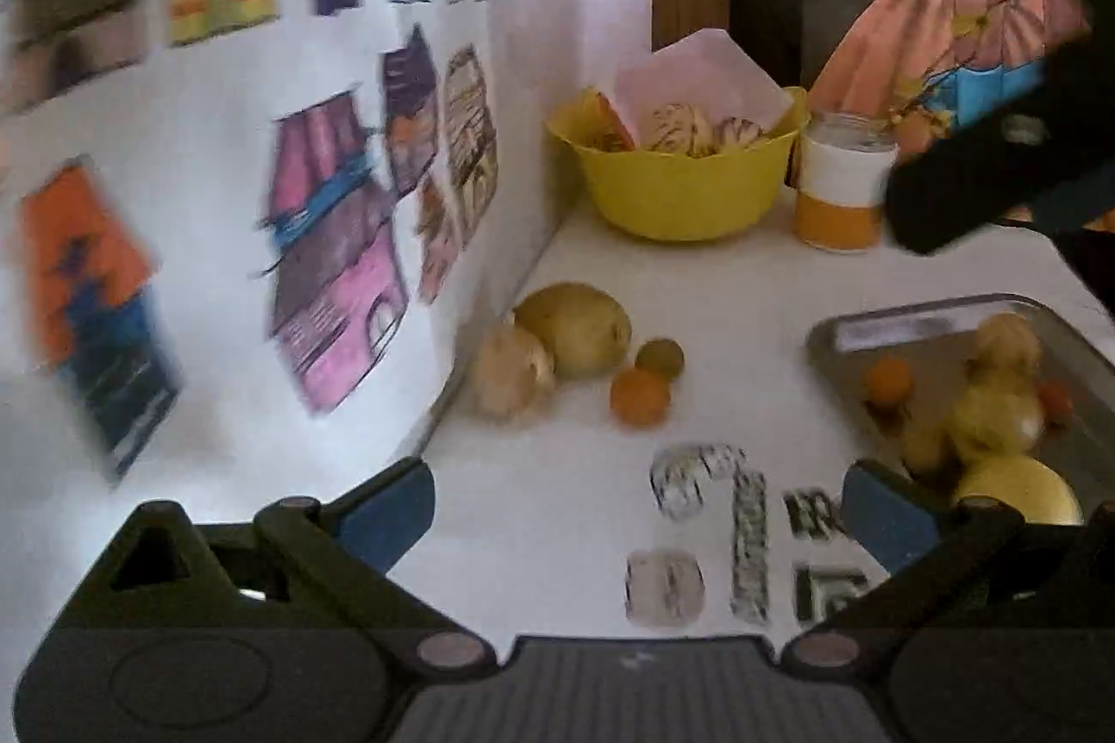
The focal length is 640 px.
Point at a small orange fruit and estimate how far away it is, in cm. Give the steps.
Location: (640, 394)
Endpoints: (609, 392), (669, 404)
Apparent span = √((669 − 609)² + (404 − 392)²) = 61 px
Real span ≈ 3.2 cm
Distance from the camera = focal length × real span / apparent span = 640 × 3.2 / 61 = 33.6 cm
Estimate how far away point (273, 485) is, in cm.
18.5
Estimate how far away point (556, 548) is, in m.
0.264
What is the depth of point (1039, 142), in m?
0.096
